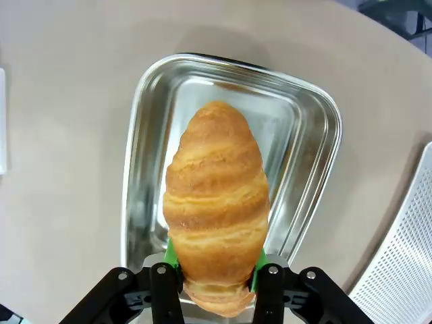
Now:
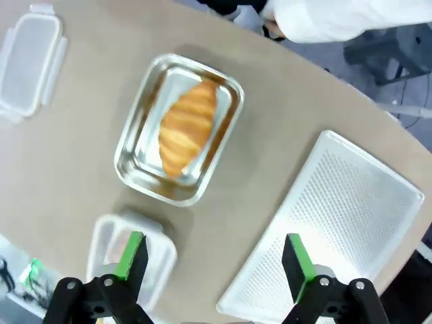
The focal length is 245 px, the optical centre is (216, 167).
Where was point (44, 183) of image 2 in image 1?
[42, 269]
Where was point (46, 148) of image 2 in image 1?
[28, 229]
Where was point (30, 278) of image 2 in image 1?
out of view
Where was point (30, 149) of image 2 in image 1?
[11, 231]
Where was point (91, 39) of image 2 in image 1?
[35, 60]
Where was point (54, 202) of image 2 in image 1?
[63, 288]
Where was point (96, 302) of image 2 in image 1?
on the gripper
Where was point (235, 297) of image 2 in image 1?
out of view
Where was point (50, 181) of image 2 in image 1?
[49, 268]
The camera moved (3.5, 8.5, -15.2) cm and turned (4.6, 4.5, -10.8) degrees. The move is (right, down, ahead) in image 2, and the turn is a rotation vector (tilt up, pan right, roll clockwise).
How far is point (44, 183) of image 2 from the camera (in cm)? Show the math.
Same point in image 1: (42, 269)
Lens distortion: too large to triangulate
Estimated depth: about 38.6 cm
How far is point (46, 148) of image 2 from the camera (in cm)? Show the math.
Same point in image 1: (28, 229)
Lens distortion: too large to triangulate
Estimated depth: about 36.8 cm
